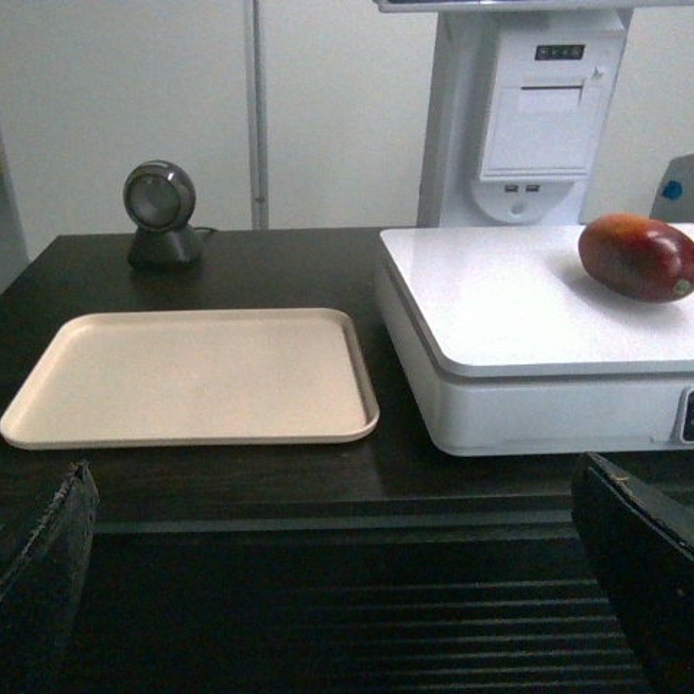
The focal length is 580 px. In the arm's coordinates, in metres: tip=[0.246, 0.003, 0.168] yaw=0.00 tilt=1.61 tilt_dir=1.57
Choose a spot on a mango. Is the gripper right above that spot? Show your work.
Mango: at (642, 258)
Where the gripper would land: below the picture
Error right in the picture: about 0.258 m
Error up in the picture: about 0.324 m
Picture right, in the arm's axes = (cos(yaw), sin(yaw)) = (cos(0.00), sin(0.00)) = (1.000, 0.000)
Picture up, in the arm's axes = (-sin(yaw), cos(yaw)) = (0.000, 1.000)
Move = error right * picture right + error up * picture up = 0.258 * (1.000, 0.000) + 0.324 * (0.000, 1.000) = (0.258, 0.324) m
New position = tip + move = (0.246, 0.003) + (0.258, 0.324) = (0.504, 0.327) m
Distance to move = sqrt(0.258^2 + 0.324^2) = 0.414 m
Lined up (within 0.02 m)? 0.414 >= 0.02, so no
